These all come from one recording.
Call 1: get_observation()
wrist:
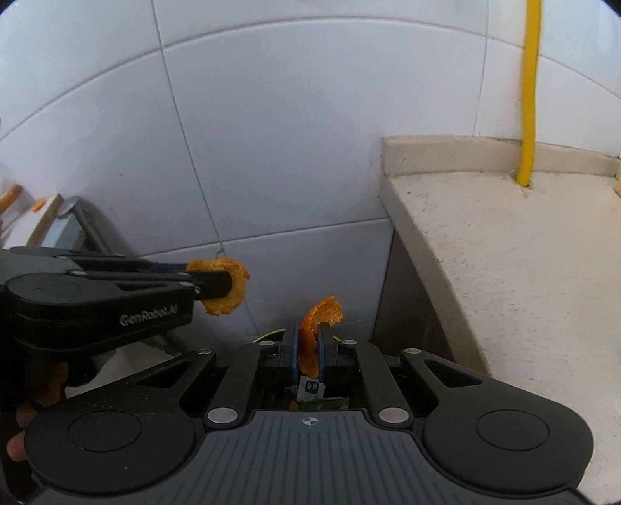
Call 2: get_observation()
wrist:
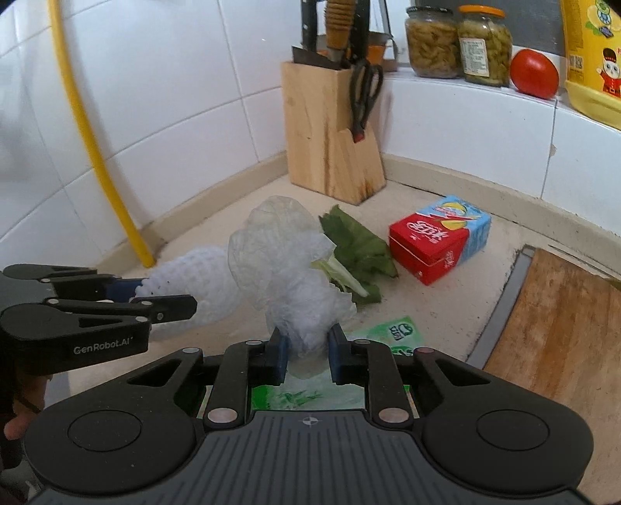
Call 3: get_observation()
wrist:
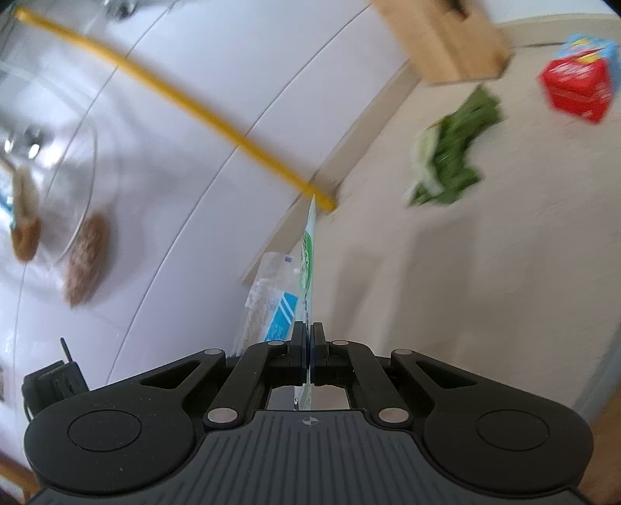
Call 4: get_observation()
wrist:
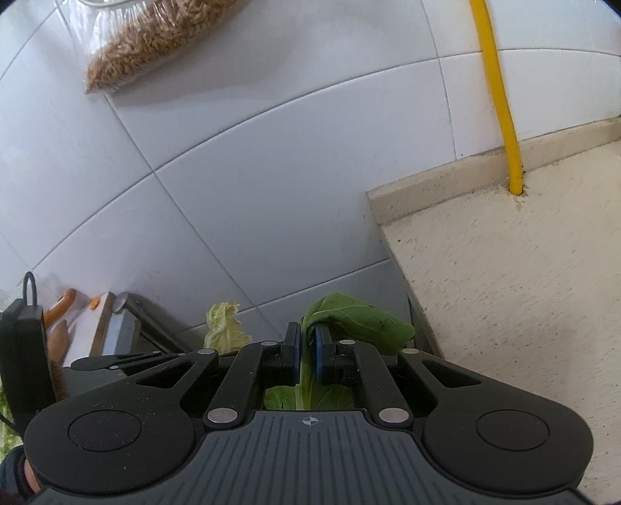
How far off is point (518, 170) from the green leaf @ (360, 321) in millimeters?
Taking depth into account, the green leaf @ (360, 321) and point (518, 170) are 286 mm apart.
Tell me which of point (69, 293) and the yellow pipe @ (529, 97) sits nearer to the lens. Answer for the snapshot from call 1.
Of point (69, 293) and the yellow pipe @ (529, 97), the one in front from the camera's view is point (69, 293).
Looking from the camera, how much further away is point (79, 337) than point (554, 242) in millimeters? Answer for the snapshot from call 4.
The extra depth of point (79, 337) over point (554, 242) is 97 mm.
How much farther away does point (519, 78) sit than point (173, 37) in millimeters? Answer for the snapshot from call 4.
Relative to point (173, 37), point (519, 78) is further back by 74 mm.
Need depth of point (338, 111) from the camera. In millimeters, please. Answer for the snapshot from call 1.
Looking through the camera, point (338, 111) is about 259 mm away.
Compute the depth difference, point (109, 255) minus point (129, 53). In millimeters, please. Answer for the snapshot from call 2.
Along the optical axis, point (109, 255) is offset behind point (129, 53) by 101 mm.
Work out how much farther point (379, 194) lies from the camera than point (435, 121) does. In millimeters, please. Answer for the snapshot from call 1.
Compared with point (435, 121), point (379, 194) is farther from the lens by 66 mm.
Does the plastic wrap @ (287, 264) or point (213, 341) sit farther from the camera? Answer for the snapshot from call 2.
Between the plastic wrap @ (287, 264) and point (213, 341), the one lying at greater depth is point (213, 341).
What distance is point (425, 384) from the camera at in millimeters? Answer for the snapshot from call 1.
The scene depth at point (425, 384) is 68 mm.
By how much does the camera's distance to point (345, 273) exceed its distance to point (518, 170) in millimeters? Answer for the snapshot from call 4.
Depth-wise, point (345, 273) exceeds point (518, 170) by 140 mm.
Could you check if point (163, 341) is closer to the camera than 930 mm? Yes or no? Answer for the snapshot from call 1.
Yes
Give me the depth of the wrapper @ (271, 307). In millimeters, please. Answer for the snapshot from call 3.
Relative to the camera, the wrapper @ (271, 307) sits at a depth of 250 mm.
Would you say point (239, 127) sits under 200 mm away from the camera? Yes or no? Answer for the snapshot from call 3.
No
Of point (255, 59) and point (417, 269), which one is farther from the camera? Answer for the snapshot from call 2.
Seen from the camera, of point (417, 269) and point (255, 59) the further one is point (255, 59).
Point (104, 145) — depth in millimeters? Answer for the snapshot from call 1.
The distance between the lens and point (104, 145) is 236 mm.
